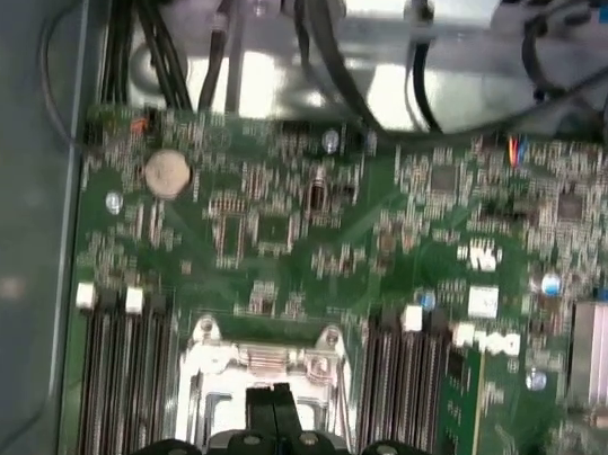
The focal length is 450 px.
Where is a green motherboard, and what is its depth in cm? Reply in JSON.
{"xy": [403, 284], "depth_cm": 19.9}
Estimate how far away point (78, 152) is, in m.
0.198
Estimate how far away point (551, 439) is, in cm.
19.8
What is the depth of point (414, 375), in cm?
19.4
